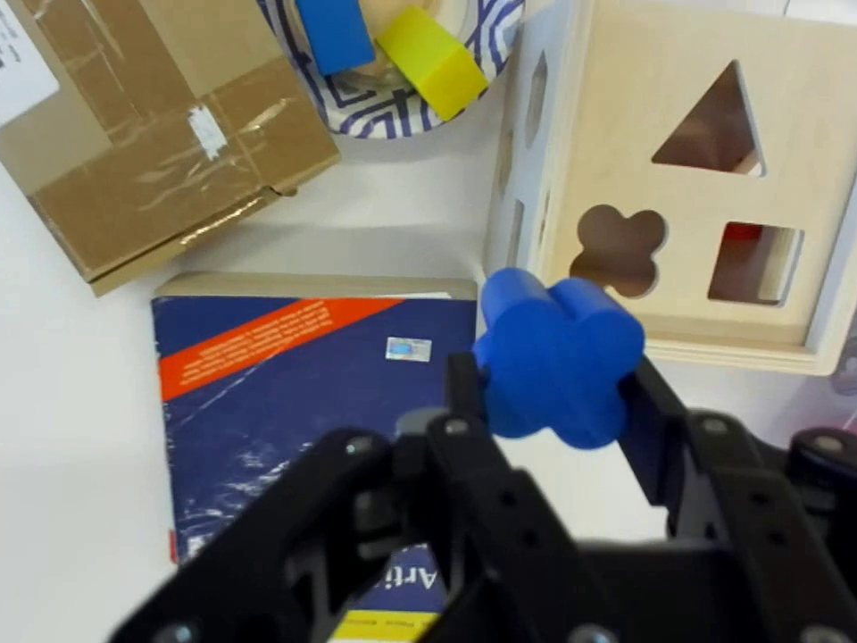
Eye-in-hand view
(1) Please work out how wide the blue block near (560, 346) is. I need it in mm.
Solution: 37 millimetres
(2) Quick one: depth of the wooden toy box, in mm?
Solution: 263 millimetres
